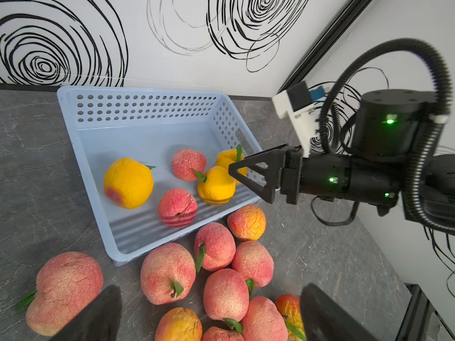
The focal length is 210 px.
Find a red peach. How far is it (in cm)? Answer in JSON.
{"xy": [70, 280], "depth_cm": 21.8}
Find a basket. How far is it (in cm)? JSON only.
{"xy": [138, 123], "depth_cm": 43.0}
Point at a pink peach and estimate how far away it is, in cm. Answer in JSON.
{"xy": [177, 206], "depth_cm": 32.3}
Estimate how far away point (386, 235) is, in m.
0.665
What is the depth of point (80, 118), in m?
0.352
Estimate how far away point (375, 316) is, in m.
0.484
